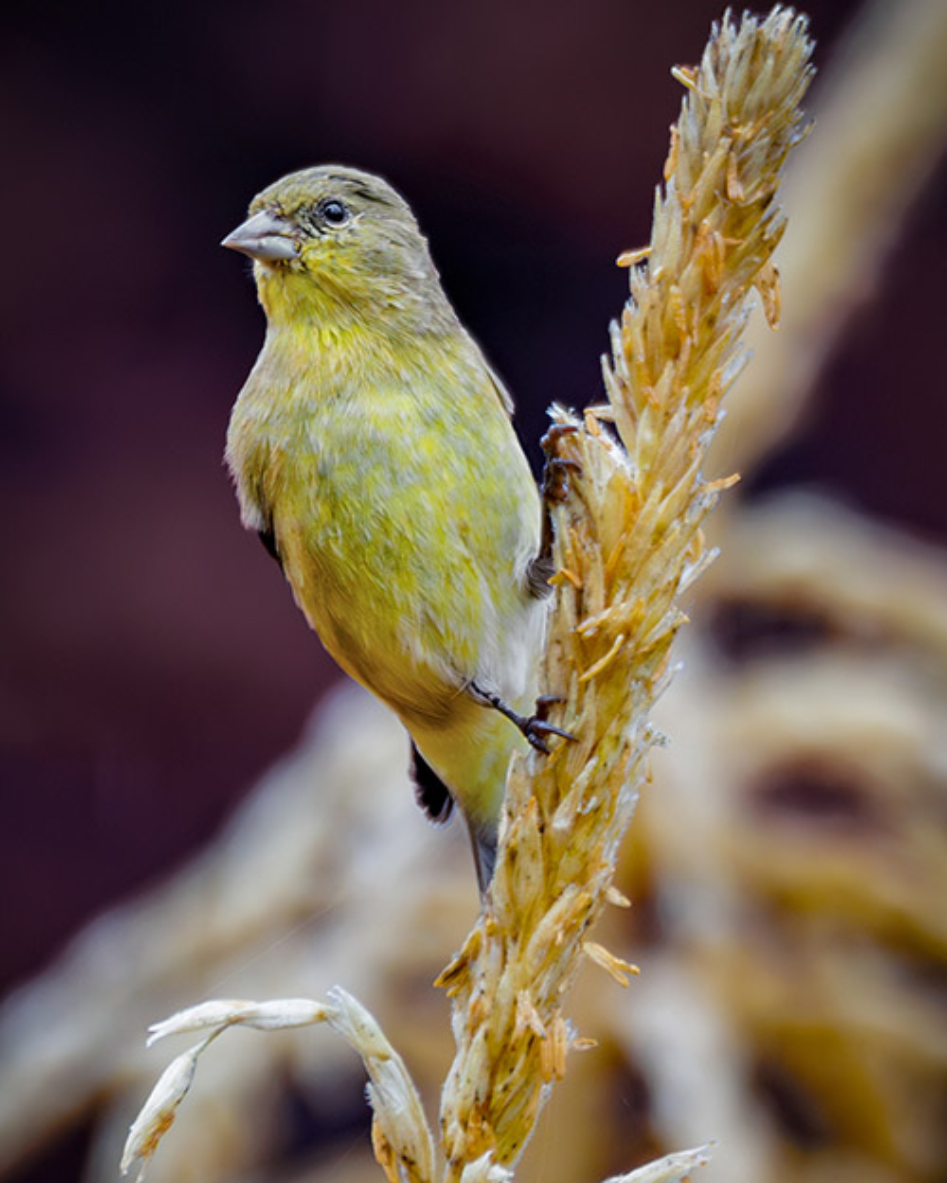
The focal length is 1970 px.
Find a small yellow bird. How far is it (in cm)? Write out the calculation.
Position in the image: (394, 483)
Endpoints: (303, 171), (485, 886)
Apparent size = sqrt((485 - 303)**2 + (886 - 171)**2) = 738 px
Physical size ~ 9.7 cm
Depth = focal length * physical size / apparent size = 1970 * 9.7 / 738 = 25.9 cm
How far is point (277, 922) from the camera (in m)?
0.35
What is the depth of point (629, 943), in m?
0.34
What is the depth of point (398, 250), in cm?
26.0
